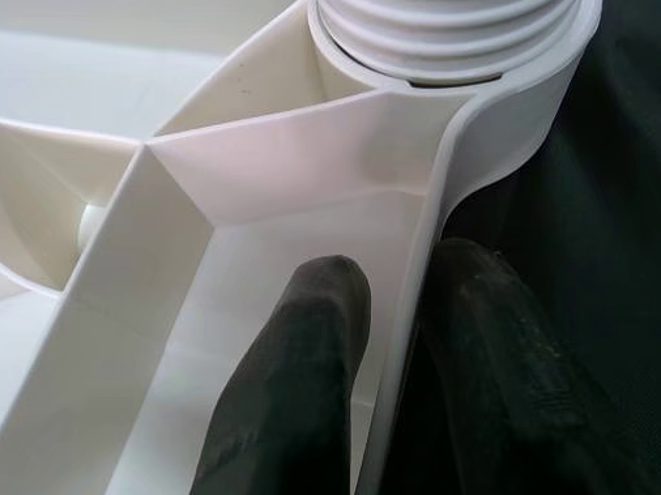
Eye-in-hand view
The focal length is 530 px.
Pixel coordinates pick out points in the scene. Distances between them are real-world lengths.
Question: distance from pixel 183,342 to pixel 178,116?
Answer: 5.8 centimeters

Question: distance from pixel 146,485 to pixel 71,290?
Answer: 5.1 centimeters

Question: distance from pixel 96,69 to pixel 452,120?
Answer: 14.8 centimeters

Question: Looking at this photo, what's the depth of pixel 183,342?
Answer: 14.1 centimeters

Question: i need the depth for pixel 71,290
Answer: 11.2 centimeters

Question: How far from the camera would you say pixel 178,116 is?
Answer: 13.4 centimeters

